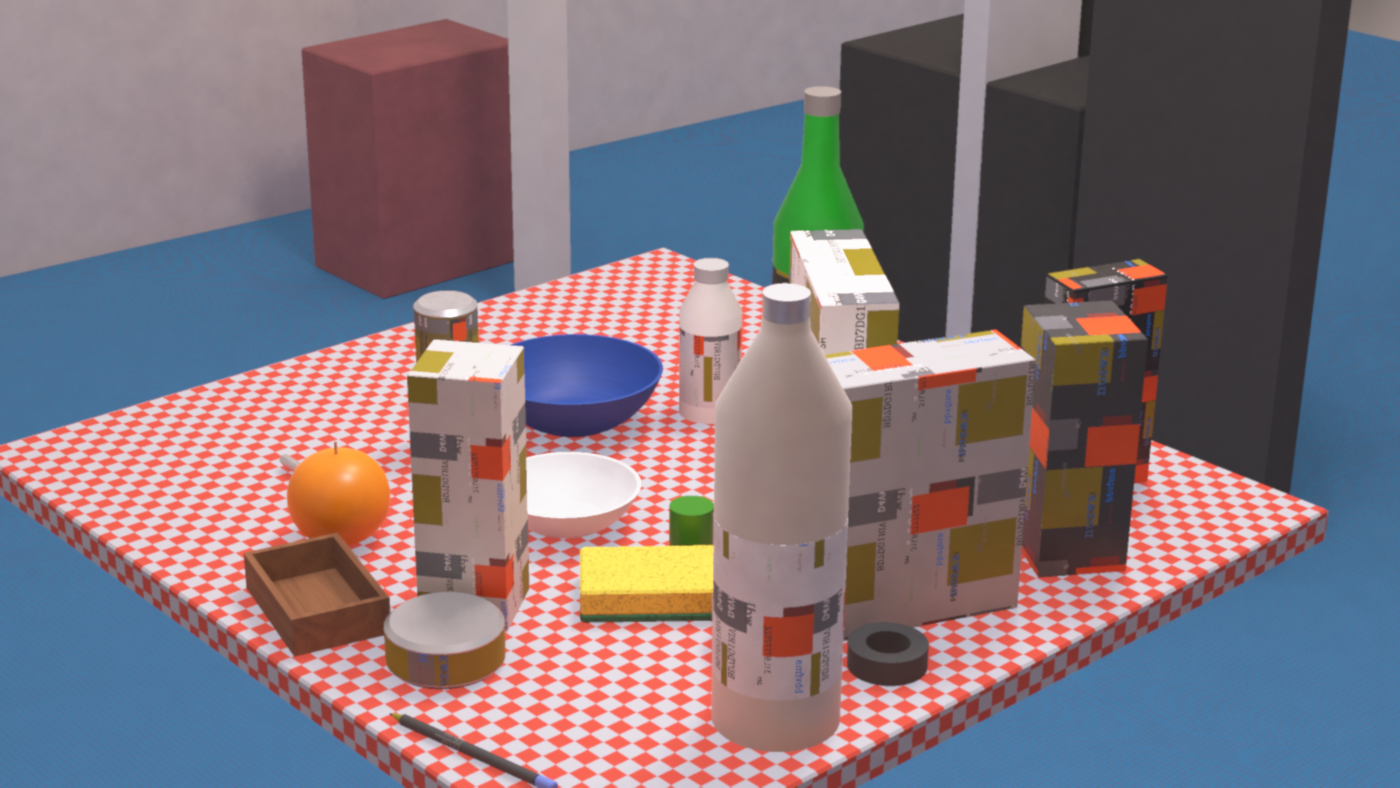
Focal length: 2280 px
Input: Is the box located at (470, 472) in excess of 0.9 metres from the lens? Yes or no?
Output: yes
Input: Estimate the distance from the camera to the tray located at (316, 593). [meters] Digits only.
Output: 1.70
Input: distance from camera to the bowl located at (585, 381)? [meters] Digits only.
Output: 2.04
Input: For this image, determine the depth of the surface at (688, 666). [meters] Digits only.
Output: 1.62
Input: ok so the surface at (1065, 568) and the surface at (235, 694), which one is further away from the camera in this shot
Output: surface at (235, 694)
